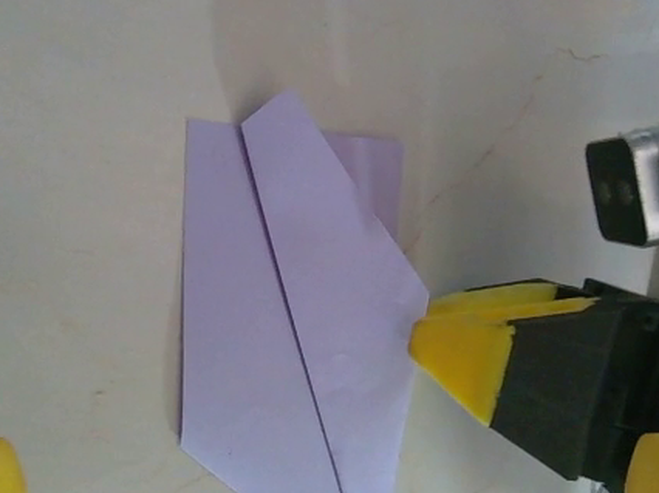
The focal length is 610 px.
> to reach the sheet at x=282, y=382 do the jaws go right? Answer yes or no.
no
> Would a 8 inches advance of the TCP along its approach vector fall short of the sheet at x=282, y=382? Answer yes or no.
no
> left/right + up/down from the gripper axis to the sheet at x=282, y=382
0.5 inches left, 2.6 inches down
